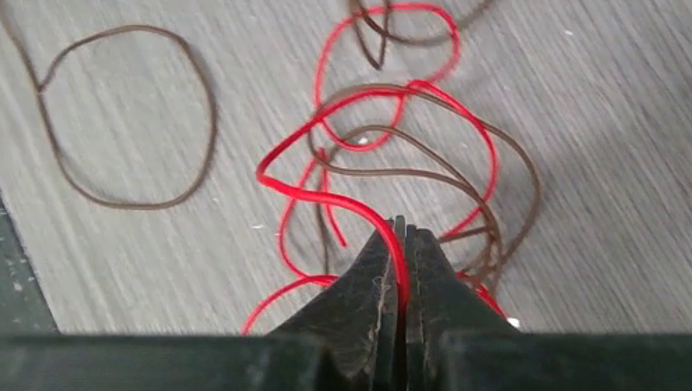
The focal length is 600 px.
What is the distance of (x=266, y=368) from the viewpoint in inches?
1.37

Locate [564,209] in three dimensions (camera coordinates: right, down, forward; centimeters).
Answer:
(7.1, 0.5, 18.7)

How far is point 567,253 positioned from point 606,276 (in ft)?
0.045

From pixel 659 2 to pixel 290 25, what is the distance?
12.7 centimetres

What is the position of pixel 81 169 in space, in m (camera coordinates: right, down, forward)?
(-0.114, -0.012, 0.275)

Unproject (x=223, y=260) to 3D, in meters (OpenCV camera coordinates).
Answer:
(-0.048, 0.026, 0.247)

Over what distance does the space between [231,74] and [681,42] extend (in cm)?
16.0

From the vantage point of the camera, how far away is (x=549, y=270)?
0.191 metres

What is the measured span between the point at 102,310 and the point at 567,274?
7.84 inches

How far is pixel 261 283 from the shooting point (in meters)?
0.240

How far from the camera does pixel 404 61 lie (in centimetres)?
20.6

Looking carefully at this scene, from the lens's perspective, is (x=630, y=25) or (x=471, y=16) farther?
(x=471, y=16)

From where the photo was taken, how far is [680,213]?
172mm

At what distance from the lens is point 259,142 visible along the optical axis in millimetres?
234

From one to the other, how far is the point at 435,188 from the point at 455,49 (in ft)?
0.157

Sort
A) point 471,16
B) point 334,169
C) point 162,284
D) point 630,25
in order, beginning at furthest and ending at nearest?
point 162,284
point 334,169
point 471,16
point 630,25

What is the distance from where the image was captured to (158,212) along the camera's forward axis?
10.19 inches

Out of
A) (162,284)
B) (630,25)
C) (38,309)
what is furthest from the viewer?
(38,309)

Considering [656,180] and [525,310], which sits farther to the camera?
[525,310]

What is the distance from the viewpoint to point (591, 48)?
0.179 m

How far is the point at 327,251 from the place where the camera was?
226 mm

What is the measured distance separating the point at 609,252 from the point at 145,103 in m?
0.189
